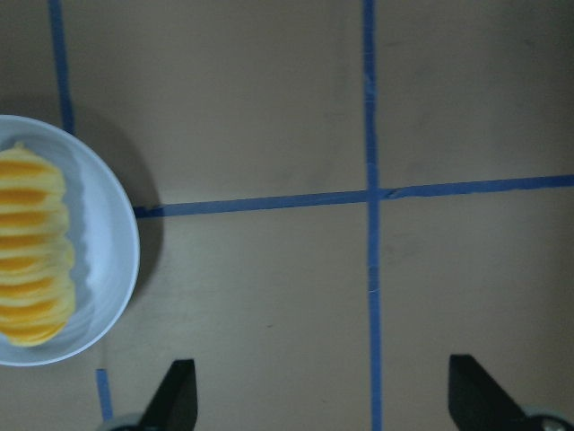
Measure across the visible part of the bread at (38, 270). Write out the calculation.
Actual span ≈ 14.5 cm
Endpoints: (38, 155), (38, 344)
Span in the image = 344 − 155 = 189 px
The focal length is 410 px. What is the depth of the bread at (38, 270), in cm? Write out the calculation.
Distance from the camera = focal length × actual span / span in the image = 410 × 14.5 / 189 = 31.5 cm
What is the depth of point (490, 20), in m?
0.33
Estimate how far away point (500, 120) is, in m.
0.34
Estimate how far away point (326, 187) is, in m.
0.35
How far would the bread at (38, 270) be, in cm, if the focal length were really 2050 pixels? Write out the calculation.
Distance from the camera = focal length × actual span / span in the image = 2050 × 14.5 / 189 = 157.3 cm
